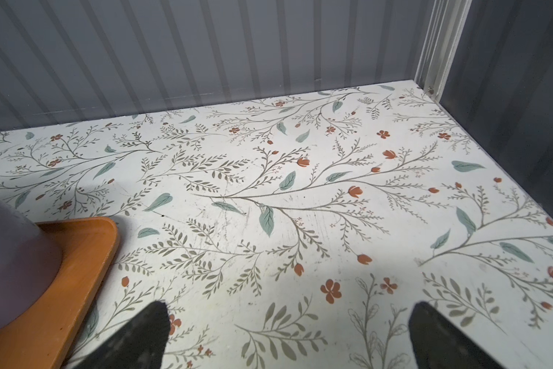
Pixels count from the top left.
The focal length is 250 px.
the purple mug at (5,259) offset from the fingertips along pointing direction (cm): 8.2
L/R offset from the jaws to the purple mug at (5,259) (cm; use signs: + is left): +21.7
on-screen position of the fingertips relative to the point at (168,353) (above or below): above
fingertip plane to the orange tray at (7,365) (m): 0.041
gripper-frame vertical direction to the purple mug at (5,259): down
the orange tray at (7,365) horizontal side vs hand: left
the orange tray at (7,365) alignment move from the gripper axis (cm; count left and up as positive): +20.3, -10.9
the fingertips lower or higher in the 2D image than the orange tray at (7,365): higher
